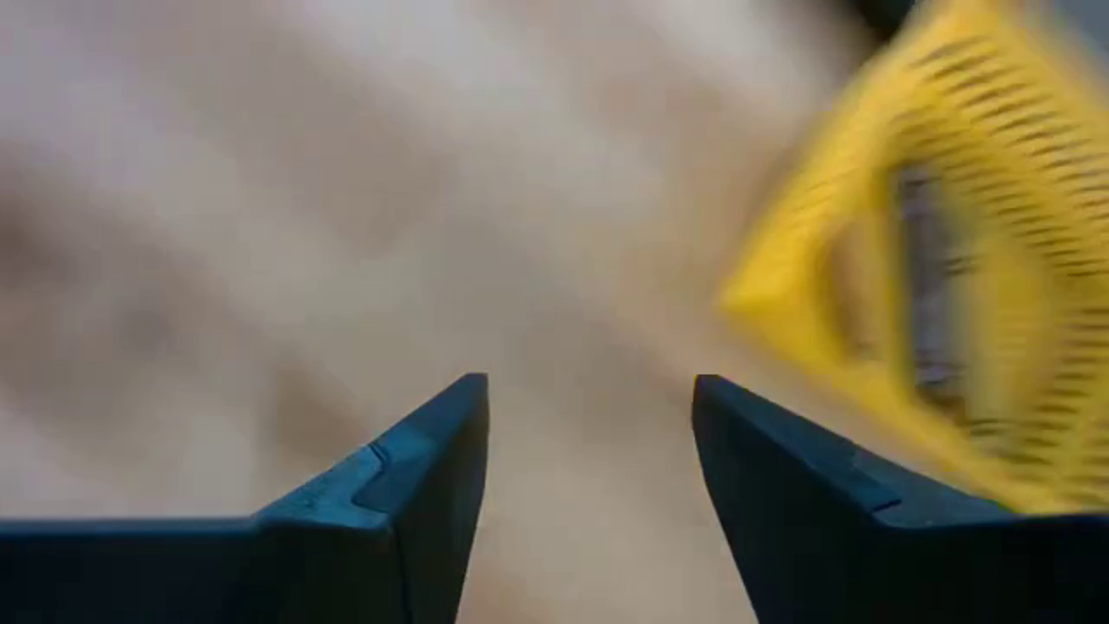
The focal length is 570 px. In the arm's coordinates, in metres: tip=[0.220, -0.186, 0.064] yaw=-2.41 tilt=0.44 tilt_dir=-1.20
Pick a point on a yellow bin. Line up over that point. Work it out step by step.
Yellow bin: at (936, 295)
Spot straight below the gripper: (548, 379)
Error right in the image ~ 0.142 m
Error up in the image ~ 0.028 m
Image right, in the arm's axes = (cos(yaw), sin(yaw)) = (cos(-2.41), sin(-2.41)) = (-0.744, -0.668)
Image up, in the arm's axes = (-sin(yaw), cos(yaw)) = (0.668, -0.744)
Move = error right * image right + error up * image up = 0.142 * (-0.744, -0.668) + 0.028 * (0.668, -0.744) = (-0.087, -0.116) m
Goal = tip + move = (0.220, -0.186) + (-0.087, -0.116) = (0.133, -0.302) m
Distance to move = sqrt((-0.087)**2 + (-0.116)**2) = 0.145 m
Lined up already (within 0.02 m)? 0.145 >= 0.02, so no
